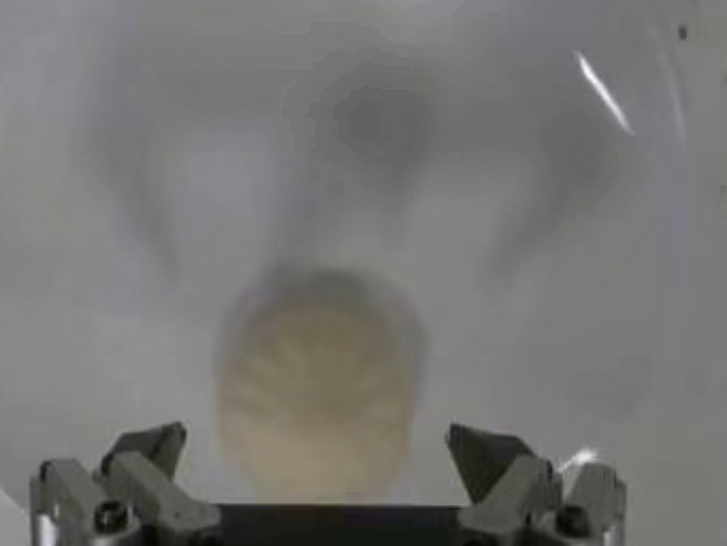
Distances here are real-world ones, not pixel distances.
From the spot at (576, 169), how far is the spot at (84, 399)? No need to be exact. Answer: 23 centimetres.
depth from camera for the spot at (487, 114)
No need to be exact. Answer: 30 centimetres.
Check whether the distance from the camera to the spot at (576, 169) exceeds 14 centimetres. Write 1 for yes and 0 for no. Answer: 1
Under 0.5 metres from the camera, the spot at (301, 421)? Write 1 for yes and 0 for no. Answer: 1
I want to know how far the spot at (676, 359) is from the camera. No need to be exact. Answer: 33 centimetres.
